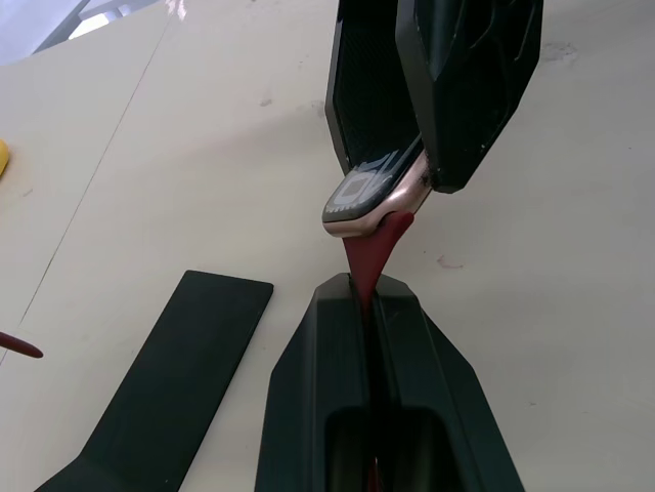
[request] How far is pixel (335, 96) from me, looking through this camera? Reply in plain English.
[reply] I'd say 4.7 in.
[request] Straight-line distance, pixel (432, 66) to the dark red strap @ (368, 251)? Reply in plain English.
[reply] Looks like 1.4 in.
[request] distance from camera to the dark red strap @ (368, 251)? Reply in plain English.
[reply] Depth: 3.3 in.
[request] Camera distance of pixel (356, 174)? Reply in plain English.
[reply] I'd estimate 3.7 in.
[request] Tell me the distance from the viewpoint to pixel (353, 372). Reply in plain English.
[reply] Roughly 2.4 in.
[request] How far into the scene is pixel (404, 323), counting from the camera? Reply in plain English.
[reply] Looks like 2.8 in.
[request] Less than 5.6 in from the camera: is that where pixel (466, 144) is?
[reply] yes
